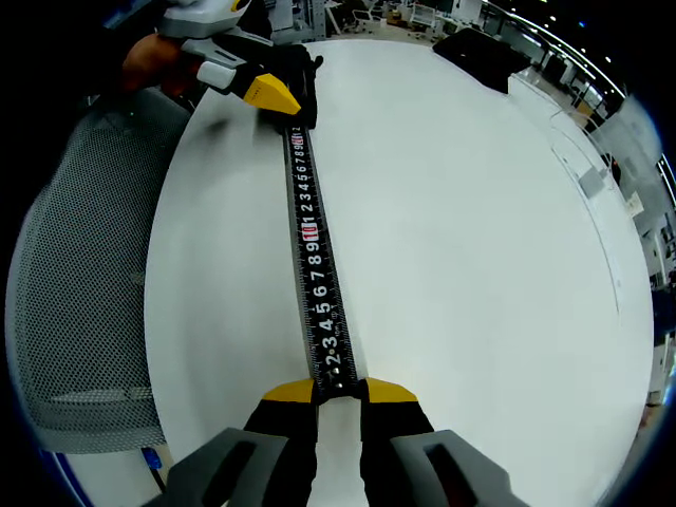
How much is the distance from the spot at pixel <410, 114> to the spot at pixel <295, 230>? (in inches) 7.6
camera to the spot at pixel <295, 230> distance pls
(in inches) 5.5
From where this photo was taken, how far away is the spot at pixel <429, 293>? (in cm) 14.0
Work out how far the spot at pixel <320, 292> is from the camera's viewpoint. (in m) 0.123
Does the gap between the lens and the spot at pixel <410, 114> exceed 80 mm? yes
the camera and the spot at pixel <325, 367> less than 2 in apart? no
